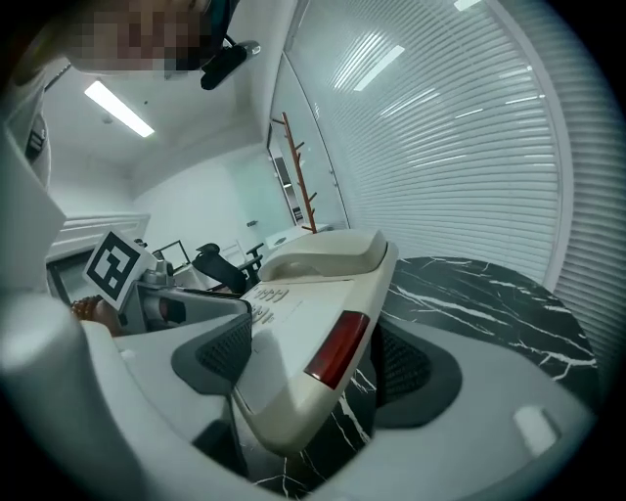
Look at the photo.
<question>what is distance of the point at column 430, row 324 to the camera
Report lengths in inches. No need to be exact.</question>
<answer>roughly 10 inches</answer>
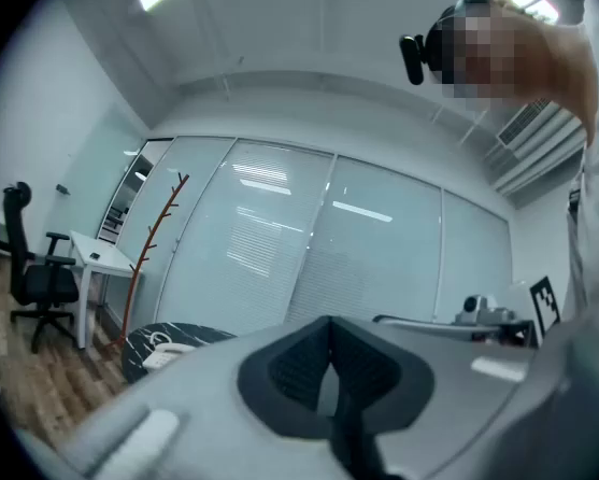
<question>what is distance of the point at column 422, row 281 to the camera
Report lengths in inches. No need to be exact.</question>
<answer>roughly 41 inches</answer>
